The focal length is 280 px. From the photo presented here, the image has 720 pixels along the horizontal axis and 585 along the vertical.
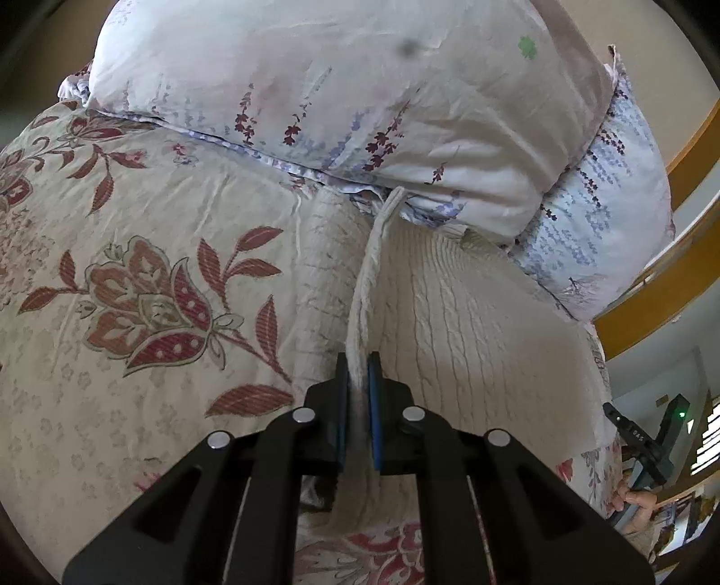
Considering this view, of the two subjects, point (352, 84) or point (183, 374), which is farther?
point (352, 84)

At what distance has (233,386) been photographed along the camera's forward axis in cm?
11.3

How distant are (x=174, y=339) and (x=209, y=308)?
0.025 meters

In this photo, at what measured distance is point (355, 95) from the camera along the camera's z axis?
5.88 inches

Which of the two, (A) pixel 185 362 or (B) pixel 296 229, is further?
(B) pixel 296 229

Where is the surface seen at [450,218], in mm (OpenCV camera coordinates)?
(87, -71, 246)

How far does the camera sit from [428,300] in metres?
0.195

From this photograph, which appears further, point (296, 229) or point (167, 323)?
point (296, 229)

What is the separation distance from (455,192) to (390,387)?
199mm

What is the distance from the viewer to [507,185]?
0.228m

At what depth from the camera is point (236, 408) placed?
10.8 centimetres

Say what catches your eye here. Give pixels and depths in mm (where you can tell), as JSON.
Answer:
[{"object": "flowered bedspread", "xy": [135, 225], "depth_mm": 120}, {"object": "cream cable-knit sweater", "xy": [473, 315]}]

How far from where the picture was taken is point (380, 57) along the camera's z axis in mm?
129

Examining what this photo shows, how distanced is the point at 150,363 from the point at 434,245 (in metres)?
0.233

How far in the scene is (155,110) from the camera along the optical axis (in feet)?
0.445

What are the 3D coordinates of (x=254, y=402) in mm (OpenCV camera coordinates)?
(-48, 50, 114)

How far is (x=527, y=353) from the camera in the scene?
0.234 meters

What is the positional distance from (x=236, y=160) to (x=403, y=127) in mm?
133
